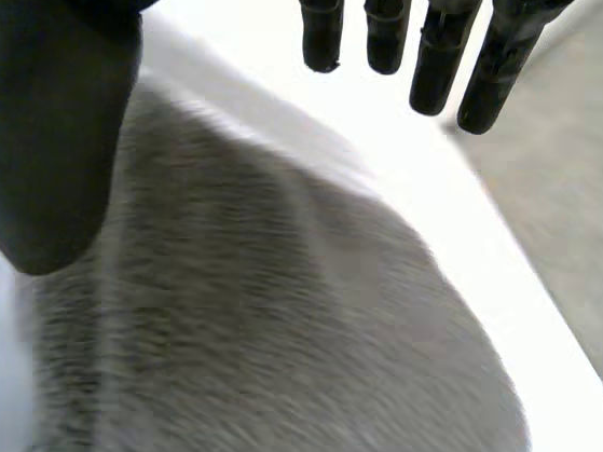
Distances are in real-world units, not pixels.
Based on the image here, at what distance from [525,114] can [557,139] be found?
0.276ft

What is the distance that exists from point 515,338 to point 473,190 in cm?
31.9

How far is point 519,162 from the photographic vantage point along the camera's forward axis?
2.425 ft

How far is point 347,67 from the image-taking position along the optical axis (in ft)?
2.21

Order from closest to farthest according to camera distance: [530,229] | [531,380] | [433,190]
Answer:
1. [531,380]
2. [433,190]
3. [530,229]

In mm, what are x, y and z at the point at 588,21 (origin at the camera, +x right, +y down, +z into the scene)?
(497, -355, 718)

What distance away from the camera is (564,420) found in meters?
0.43

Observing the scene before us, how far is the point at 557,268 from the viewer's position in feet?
2.10

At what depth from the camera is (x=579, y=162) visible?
0.66 meters

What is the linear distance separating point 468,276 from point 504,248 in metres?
0.19

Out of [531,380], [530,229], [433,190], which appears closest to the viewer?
[531,380]

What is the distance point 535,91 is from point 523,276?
0.36m

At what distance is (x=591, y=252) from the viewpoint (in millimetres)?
608

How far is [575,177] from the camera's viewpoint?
657 mm

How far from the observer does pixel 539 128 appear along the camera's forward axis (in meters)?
0.73

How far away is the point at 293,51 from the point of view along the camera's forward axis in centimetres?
53.3

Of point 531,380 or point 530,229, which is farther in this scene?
point 530,229

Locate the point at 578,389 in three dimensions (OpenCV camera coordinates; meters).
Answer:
(0.323, 0.191, 0.491)

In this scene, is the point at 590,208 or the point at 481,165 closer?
the point at 590,208

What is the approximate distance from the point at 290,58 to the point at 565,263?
1.639 ft

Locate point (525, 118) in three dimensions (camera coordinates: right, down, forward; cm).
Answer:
(40.4, -19.4, 75.3)

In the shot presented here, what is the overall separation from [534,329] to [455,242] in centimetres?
14.2

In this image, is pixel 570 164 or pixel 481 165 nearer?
pixel 570 164
